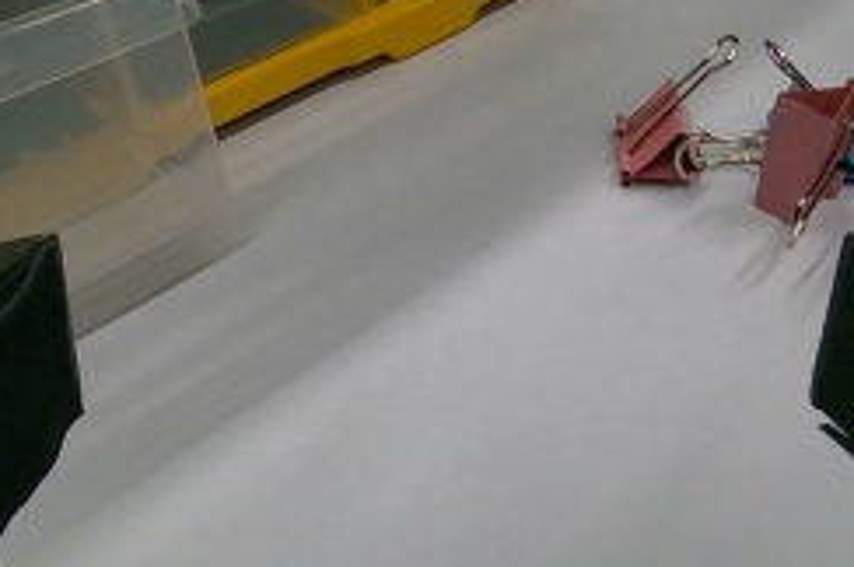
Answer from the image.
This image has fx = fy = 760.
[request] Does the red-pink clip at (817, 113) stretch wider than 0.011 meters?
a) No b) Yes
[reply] b
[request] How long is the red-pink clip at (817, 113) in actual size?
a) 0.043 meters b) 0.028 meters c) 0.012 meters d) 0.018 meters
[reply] a
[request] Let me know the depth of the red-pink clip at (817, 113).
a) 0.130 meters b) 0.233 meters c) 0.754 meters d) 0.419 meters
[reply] b
